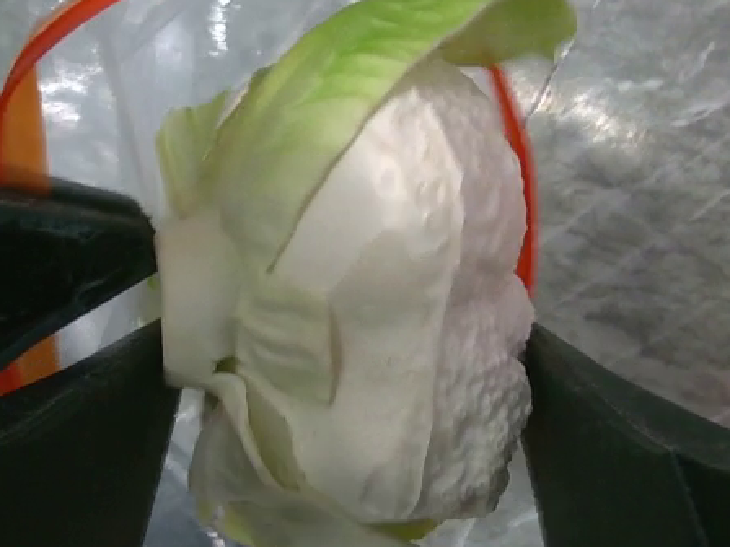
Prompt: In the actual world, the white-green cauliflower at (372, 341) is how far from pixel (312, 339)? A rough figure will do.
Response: 1 cm

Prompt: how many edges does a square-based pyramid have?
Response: eight edges

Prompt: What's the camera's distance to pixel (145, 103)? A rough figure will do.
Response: 41 cm

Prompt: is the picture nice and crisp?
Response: not really, it's a bit soft and grainy, though you can still make out the main object.

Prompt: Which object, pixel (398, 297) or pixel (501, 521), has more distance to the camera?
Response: pixel (501, 521)

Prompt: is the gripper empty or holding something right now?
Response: holding something

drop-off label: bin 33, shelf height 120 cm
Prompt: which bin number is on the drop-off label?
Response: the label says bin 33.

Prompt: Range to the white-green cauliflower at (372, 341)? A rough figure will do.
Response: 10 cm

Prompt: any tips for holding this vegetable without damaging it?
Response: grip it gently but firmly around its sides so the florets and leaves don't get crushed or snapped.

